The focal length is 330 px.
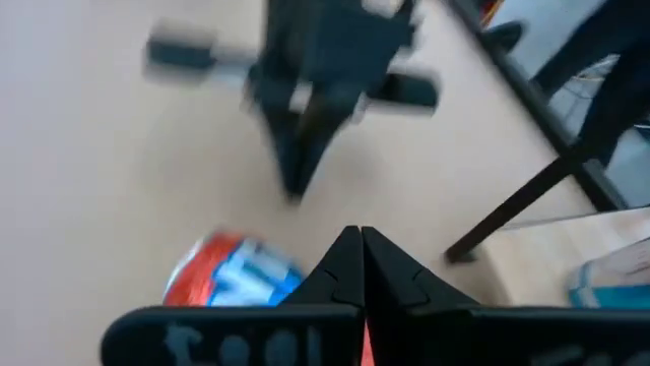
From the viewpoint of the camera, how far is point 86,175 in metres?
0.24

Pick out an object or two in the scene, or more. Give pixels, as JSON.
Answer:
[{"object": "can", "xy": [240, 277]}]

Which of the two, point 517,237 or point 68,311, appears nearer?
point 68,311

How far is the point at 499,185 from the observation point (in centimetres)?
32.7

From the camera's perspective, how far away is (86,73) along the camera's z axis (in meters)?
0.30

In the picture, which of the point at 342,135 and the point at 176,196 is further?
the point at 342,135

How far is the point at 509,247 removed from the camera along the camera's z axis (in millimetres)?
232

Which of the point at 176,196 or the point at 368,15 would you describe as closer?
the point at 368,15

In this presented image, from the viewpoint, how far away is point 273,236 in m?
0.24

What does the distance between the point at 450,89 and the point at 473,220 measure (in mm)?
194

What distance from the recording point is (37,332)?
172 millimetres

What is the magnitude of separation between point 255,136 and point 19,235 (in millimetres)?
175

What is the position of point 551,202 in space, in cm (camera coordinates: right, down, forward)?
(22.1, 1.9, 32.6)

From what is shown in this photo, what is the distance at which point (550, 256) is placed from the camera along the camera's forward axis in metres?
0.23

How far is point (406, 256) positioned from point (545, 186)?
0.448ft

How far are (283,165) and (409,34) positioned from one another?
101 millimetres

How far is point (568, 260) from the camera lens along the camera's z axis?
23.3 cm

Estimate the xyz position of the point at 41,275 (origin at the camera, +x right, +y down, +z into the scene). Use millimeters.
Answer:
(-170, 53, 190)
